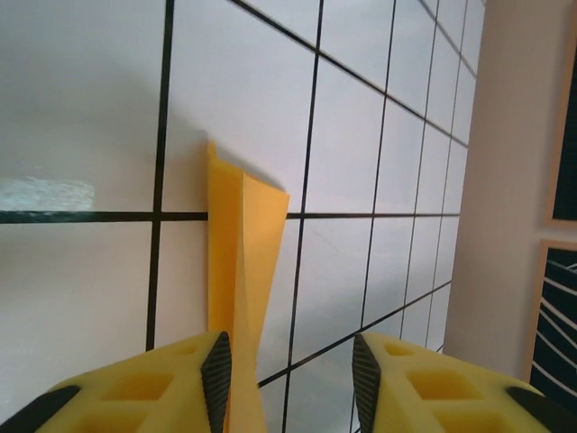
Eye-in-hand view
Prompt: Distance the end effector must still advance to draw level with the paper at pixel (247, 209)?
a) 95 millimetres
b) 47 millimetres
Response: a

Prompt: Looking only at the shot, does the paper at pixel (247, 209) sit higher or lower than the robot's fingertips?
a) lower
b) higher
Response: b

